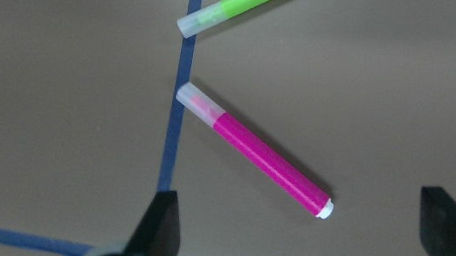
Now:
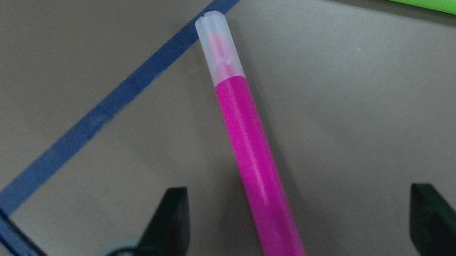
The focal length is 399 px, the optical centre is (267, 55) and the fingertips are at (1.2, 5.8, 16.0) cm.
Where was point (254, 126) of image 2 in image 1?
[250, 140]
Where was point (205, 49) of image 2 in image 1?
[192, 110]
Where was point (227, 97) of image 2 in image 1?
[223, 131]
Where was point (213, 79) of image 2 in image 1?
[209, 124]
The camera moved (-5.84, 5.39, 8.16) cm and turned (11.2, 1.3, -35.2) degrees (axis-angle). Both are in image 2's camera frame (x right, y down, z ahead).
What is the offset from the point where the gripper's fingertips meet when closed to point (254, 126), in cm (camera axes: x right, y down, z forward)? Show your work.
Match in image 1: (250, 140)
Lens distortion: small
With the camera's turn undone = (250, 140) rotated by (-11.2, -1.3, 35.2) degrees = (167, 191)
Parallax in x = 167 - 254 = -87 px
Pixels from centre = 167 - 267 = -100 px
Depth = (focal length * move right - pixels from centre * move ahead) / parallax = (399 * (-5.84) - (-100) * 8.16) / (-87) = (-2330.16 - (-816)) / (-87) = -1514.16 / (-87) = 17.4 cm
Right of the camera = (x - centre x) * depth / focal length = (254 - 267) * 17.4 / 399 = -0.6 cm
Down from the camera = (y - centre y) * depth / focal length = (126 - 55) * 17.4 / 399 = 3.1 cm
Offset = (right, down, depth) - fingertips = (-0.6, 3.1, 17.4) - (1.2, 5.8, 16.0) = (-1.8, -2.7, 1.4) cm
Is that point where the fingertips would close? no
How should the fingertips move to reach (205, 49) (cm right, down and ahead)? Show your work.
Match in image 1: (192, 110)
Lens distortion: small
With the camera's turn undone = (192, 110) rotated by (-11.2, -1.3, 35.2) degrees = (138, 129)
Parallax in y = 129 - 49 = 80 px
Pixels from centre = 129 - 55 = 74 px
Depth = (focal length * move down - pixels from centre * move ahead) / parallax = (399 * 5.39 - 74 * 8.16) / 80 = (2150.61 - 603.84) / 80 = 1546.77 / 80 = 19.3 cm
Right of the camera = (x - centre x) * depth / focal length = (205 - 267) * 19.3 / 399 = -3.0 cm
Down from the camera = (y - centre y) * depth / focal length = (49 - 55) * 19.3 / 399 = -0.3 cm
Offset = (right, down, depth) - fingertips = (-3.0, -0.3, 19.3) - (1.2, 5.8, 16.0) = (-4.2, -6.1, 3.3) cm
Is that point where the fingertips would close? no
